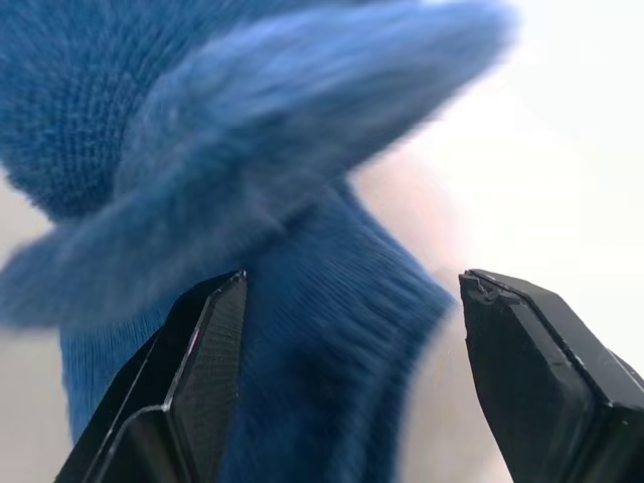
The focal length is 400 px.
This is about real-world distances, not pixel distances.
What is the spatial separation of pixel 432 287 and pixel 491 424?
3.7cm

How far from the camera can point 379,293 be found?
100 millimetres

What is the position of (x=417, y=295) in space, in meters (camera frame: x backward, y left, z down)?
(-0.103, -0.026, 0.014)

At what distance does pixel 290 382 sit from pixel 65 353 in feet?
0.180

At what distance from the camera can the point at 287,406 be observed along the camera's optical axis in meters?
0.091

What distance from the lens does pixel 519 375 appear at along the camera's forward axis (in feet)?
0.230

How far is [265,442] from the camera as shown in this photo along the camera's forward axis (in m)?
0.088

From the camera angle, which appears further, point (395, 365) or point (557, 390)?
point (395, 365)

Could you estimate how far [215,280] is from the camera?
3.48 inches

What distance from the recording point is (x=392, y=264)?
0.340 feet

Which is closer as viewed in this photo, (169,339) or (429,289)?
(169,339)

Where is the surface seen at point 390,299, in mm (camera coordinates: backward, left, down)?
(-100, -19, 15)

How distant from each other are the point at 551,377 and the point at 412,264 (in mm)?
49

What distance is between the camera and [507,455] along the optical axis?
0.238 feet

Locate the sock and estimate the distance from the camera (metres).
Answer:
(301, 331), 0.097 metres

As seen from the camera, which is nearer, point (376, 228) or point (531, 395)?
point (531, 395)

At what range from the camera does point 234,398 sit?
0.274 ft
